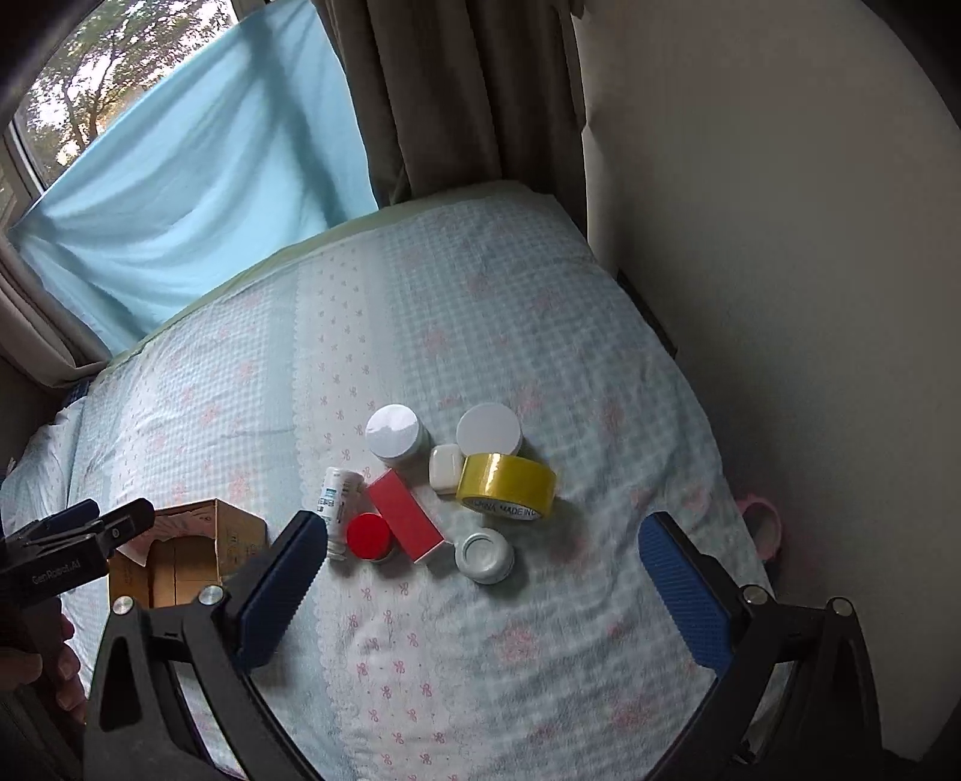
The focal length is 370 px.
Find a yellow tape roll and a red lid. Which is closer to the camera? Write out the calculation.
Yellow tape roll: pixel (509, 486), depth ≈ 32.4 cm
Red lid: pixel (368, 538), depth ≈ 37.5 cm
Comparison: 32.4 < 37.5
Answer: yellow tape roll
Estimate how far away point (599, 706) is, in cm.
27.2
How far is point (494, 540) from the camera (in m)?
0.34
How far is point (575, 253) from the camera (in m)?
0.58
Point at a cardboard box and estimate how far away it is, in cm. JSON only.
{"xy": [181, 565], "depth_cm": 41.0}
